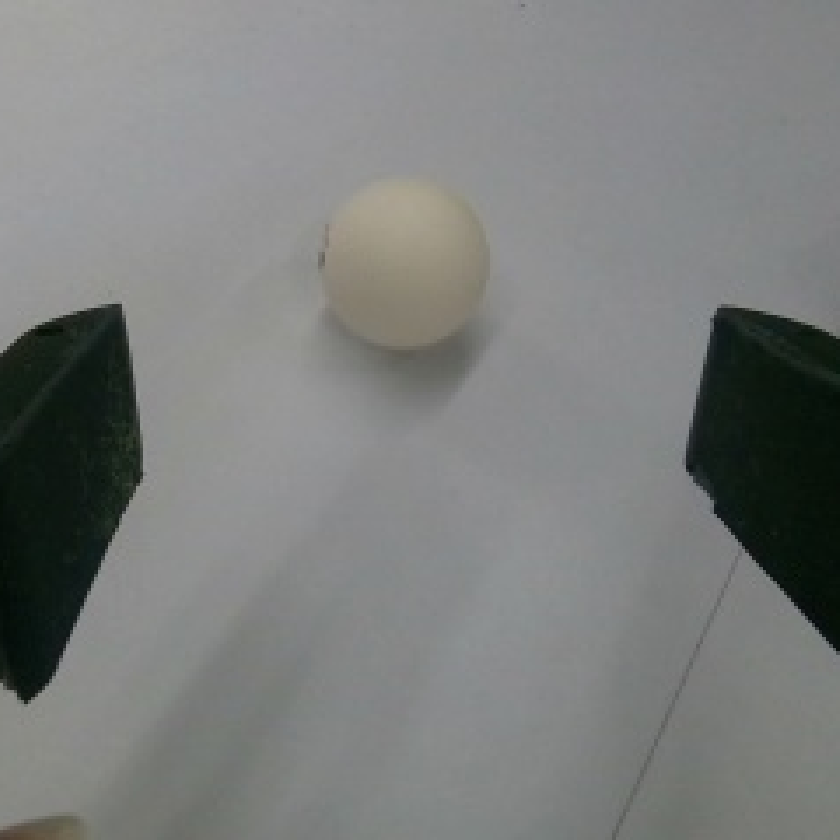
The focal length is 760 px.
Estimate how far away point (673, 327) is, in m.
0.205
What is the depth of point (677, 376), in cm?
19.6
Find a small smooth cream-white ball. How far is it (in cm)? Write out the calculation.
Position in the image: (407, 253)
Endpoints: (406, 180), (406, 348)
Size in pixels = 348 - 180 = 168 px
Real size: about 3.7 cm
Depth = focal length * real size / size in pixels = 760 * 3.7 / 168 = 16.7 cm
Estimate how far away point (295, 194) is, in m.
0.219
